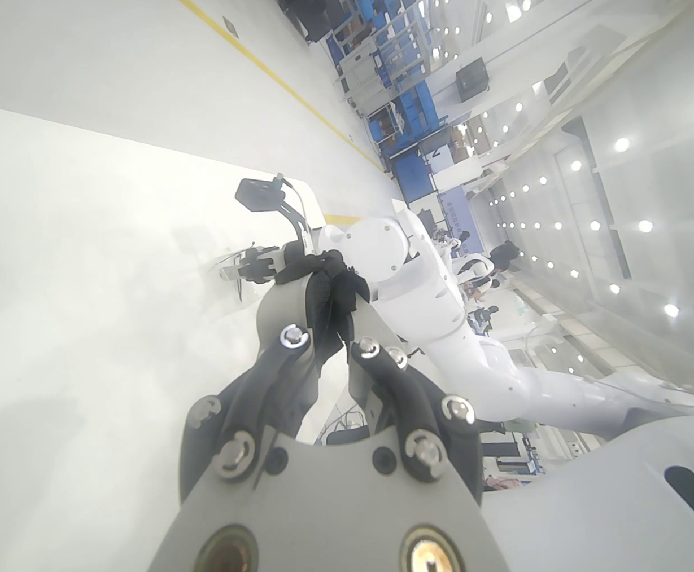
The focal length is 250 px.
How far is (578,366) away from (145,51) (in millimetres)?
7707

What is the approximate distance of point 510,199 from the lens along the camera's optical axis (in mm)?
6277

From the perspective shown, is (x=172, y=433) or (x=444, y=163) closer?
(x=172, y=433)

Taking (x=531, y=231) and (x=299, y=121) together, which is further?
(x=531, y=231)

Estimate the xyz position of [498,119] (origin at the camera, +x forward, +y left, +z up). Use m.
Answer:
(5.522, -3.257, 3.608)

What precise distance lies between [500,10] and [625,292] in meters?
5.444

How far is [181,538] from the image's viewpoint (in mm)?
49

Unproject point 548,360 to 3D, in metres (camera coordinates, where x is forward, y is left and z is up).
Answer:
(5.756, -4.389, -1.626)

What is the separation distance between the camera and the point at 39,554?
189 mm

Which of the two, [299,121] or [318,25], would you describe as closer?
[299,121]

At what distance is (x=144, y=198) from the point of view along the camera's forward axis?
0.347m

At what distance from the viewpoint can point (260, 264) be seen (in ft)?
1.177

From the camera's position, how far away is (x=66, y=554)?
20.1 cm

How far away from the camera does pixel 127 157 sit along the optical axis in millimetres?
342

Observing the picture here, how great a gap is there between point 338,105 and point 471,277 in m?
3.686

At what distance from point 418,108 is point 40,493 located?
19.974 feet

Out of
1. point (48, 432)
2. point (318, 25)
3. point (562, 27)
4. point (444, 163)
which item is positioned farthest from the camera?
point (444, 163)

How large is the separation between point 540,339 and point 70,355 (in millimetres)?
7266

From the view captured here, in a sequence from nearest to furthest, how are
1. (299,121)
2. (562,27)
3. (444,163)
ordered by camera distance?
(299,121), (562,27), (444,163)

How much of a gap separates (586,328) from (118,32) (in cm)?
788.3

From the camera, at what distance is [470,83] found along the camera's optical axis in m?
4.425

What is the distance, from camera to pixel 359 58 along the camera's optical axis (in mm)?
4310

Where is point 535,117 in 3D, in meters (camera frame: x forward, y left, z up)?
(5.040, -3.664, 3.330)
